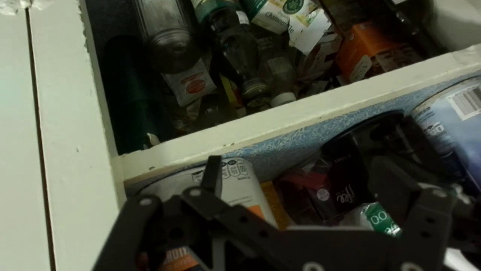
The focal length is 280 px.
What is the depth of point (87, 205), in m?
0.19
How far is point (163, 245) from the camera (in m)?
0.11
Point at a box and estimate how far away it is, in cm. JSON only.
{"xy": [371, 55], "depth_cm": 41.2}
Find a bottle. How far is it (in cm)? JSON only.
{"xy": [166, 23], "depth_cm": 33.4}
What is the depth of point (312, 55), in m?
0.47
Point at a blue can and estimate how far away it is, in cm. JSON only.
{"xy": [446, 116], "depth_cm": 31.5}
